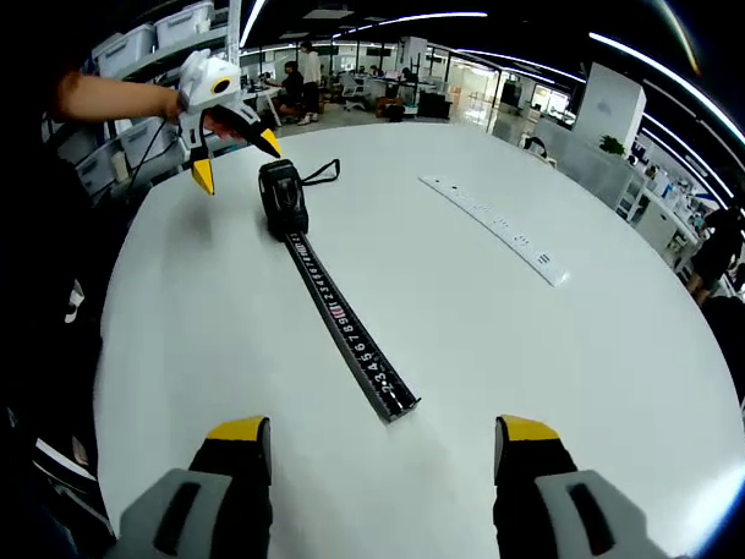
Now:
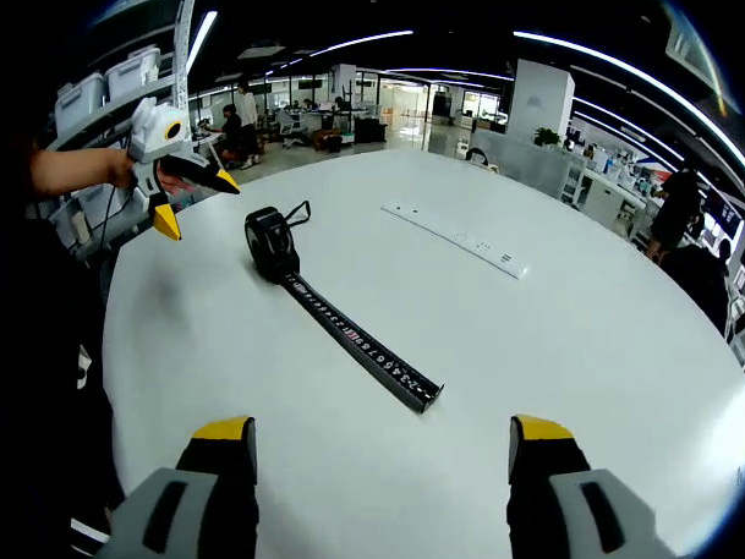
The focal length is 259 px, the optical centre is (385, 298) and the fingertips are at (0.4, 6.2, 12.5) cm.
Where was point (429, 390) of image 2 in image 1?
[403, 400]
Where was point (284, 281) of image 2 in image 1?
[287, 240]
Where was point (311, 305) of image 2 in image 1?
[306, 270]
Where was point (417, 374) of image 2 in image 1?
[395, 376]
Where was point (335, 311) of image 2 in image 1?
[329, 281]
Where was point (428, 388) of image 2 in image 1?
[403, 396]
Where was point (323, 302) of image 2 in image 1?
[320, 269]
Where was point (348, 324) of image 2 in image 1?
[337, 299]
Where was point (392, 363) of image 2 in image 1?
[371, 356]
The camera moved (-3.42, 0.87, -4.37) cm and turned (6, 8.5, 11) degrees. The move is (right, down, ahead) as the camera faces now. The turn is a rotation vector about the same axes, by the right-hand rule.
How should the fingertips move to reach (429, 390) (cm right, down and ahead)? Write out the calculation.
In image 1: (403, 400)
Lens distortion: small
Corrected for the turn = (403, 400) rotated by (-6, -8.5, -11) degrees = (387, 430)
Parallax in x = 387 - 429 = -42 px
Pixels from centre = 387 - 385 = 2 px
Depth = (focal length * move right - pixels from centre * move ahead) / parallax = (259 * (-3.42) - 2 * (-4.37)) / (-42) = (-885.78 - (-8.74)) / (-42) = -877.04 / (-42) = 20.9 cm
Right of the camera: about 3.8 cm
Down from the camera: about 7.9 cm
Offset = (right, down, depth) - fingertips = (3.8, 7.9, 20.9) - (0.4, 6.2, 12.5) = (3.4, 1.7, 8.4) cm
If I closed now, would that point be between the fingertips? no
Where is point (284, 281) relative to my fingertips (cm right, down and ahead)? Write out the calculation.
In image 1: (287, 240)
Lens distortion: small
Corrected for the turn = (287, 240) rotated by (-6, -8.5, -11) degrees = (235, 289)
Parallax in x = 235 - 284 = -49 px
Pixels from centre = 235 - 385 = -150 px
Depth = (focal length * move right - pixels from centre * move ahead) / parallax = (259 * (-3.42) - (-150) * (-4.37)) / (-49) = (-885.78 - 655.5) / (-49) = -1541.28 / (-49) = 31.5 cm
Right of the camera: about -12.9 cm
Down from the camera: about -2.1 cm
Offset = (right, down, depth) - fingertips = (-12.9, -2.1, 31.5) - (0.4, 6.2, 12.5) = (-13.3, -8.3, 19.0) cm
If I closed now, would that point be between the fingertips? no
